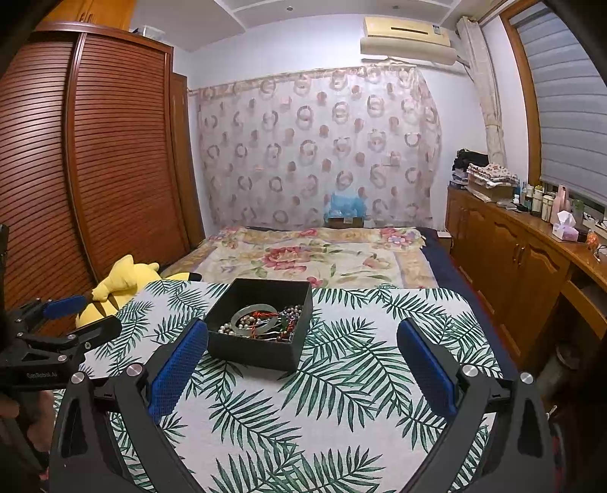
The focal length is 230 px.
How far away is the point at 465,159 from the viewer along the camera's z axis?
1.494 m

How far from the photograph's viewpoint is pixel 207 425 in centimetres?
19.5

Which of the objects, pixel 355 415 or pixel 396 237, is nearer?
pixel 355 415

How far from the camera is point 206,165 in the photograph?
214.9cm

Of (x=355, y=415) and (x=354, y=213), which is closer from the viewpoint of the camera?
(x=355, y=415)

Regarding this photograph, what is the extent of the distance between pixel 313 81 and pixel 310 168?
85.1 centimetres

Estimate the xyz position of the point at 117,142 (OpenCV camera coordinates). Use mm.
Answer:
(-887, -549, 758)

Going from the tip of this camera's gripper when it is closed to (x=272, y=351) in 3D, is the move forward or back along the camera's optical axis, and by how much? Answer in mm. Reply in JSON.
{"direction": "forward", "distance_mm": 124}

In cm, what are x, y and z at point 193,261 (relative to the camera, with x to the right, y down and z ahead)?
(-58.5, 2.7, 116.7)

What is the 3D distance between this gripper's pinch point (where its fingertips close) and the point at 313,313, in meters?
0.247

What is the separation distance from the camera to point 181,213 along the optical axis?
4.377 ft

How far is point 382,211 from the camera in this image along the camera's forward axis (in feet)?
6.670

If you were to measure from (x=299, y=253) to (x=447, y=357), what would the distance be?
1.202m

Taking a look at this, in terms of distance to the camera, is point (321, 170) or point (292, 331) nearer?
point (292, 331)

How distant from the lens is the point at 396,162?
6.007ft

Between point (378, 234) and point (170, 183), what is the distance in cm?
132.0

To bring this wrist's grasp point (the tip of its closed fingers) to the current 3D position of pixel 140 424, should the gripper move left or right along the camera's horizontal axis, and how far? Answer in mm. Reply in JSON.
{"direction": "left", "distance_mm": 46}

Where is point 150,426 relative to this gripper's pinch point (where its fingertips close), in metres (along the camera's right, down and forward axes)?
(-0.043, 0.010, -0.088)

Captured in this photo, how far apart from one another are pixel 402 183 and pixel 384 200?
233 mm

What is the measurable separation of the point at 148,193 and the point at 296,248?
0.904 m

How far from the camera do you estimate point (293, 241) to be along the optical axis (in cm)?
143.2

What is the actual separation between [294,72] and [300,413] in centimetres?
233.1

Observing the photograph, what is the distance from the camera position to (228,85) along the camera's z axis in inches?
69.26

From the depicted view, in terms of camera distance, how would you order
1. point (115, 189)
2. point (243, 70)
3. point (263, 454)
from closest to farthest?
point (263, 454)
point (115, 189)
point (243, 70)

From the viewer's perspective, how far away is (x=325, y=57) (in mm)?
1543

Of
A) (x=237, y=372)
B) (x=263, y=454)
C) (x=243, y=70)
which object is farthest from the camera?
(x=243, y=70)

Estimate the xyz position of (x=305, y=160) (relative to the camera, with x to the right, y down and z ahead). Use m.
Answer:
(0.026, -0.863, 1.995)
